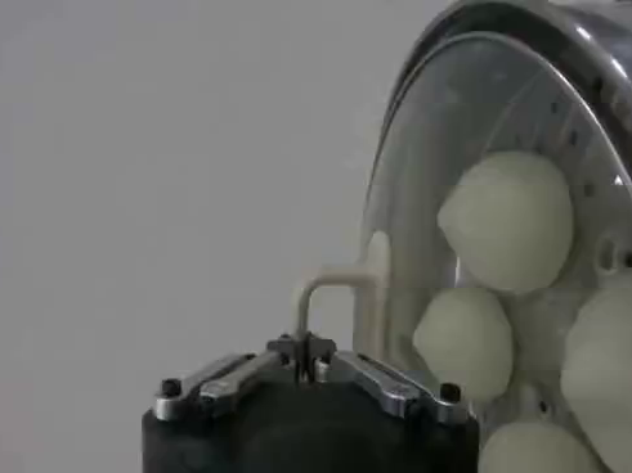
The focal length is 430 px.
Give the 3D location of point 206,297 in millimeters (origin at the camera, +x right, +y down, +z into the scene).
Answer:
(-140, 78, 532)

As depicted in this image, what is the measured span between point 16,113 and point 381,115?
45.7 centimetres

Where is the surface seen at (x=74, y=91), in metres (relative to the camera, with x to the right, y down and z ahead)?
(-0.301, -0.180, 0.505)

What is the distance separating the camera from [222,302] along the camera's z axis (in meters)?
0.534

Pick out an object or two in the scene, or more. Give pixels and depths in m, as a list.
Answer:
- cover (409, 154): 0.294 m

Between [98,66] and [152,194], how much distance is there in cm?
17.2

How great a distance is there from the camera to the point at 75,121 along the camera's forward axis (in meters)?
0.506

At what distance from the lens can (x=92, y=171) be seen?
51.1 cm

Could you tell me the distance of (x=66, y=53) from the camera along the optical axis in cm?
50.3

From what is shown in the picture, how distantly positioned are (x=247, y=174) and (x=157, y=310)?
0.208m

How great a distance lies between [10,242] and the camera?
50.7 cm

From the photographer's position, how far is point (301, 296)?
0.665 ft

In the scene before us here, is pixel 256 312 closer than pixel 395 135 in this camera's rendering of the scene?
No

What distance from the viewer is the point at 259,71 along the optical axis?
53.0 centimetres

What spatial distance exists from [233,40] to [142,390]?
46.0 cm

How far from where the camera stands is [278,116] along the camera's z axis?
1.751 ft

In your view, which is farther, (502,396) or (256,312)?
(256,312)

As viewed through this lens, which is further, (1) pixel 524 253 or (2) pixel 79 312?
(2) pixel 79 312
